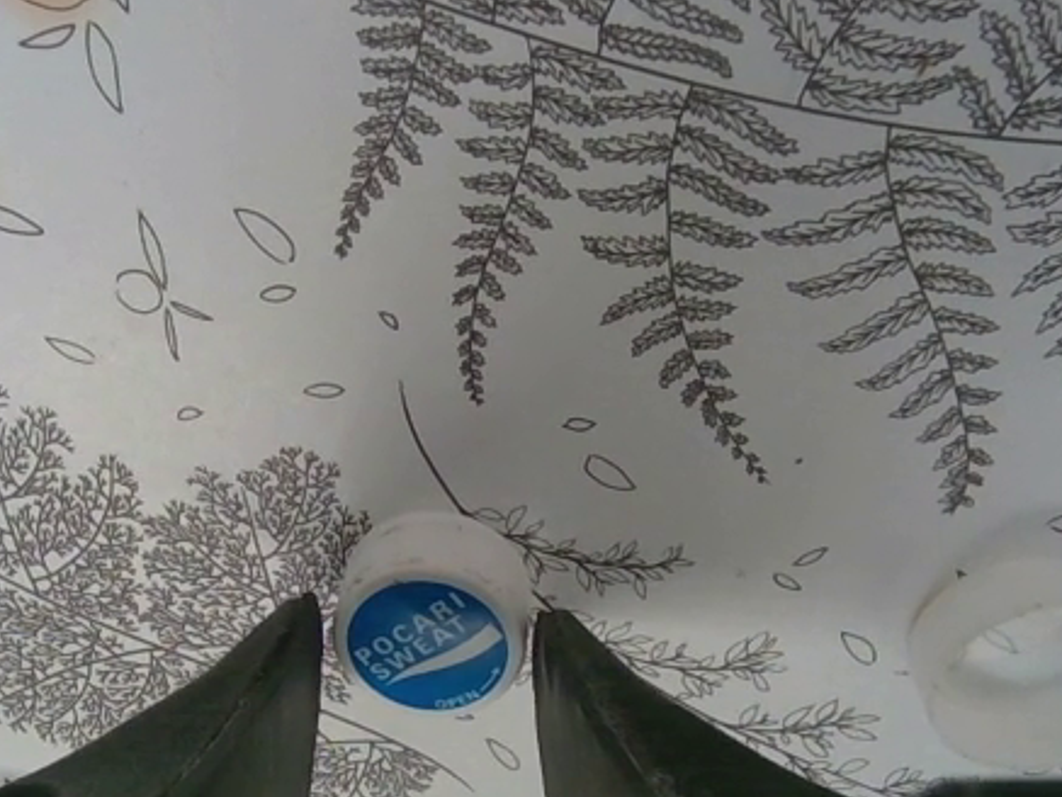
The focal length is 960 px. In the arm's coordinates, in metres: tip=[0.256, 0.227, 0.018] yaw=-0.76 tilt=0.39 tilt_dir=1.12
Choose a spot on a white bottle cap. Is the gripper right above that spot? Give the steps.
White bottle cap: pixel (436, 589)
Going straight down, the gripper lands at: (426, 624)
Offset right in the picture ≈ 0.002 m
Offset up in the picture ≈ 0.012 m
Picture right, in the arm's axes = (cos(yaw), sin(yaw)) = (cos(-0.76), sin(-0.76)) = (0.725, -0.689)
Picture up, in the arm's axes = (-sin(yaw), cos(yaw)) = (0.689, 0.725)
Move = offset right × picture right + offset up × picture up = 0.002 × (0.725, -0.689) + 0.012 × (0.689, 0.725) = (0.010, 0.007) m
Goal = tip + move = (0.256, 0.227) + (0.010, 0.007) = (0.266, 0.234) m
Distance to move = √(0.010² + 0.007²) = 0.012 m
Lined up (within 0.02 m)? 0.012 < 0.02, so yes
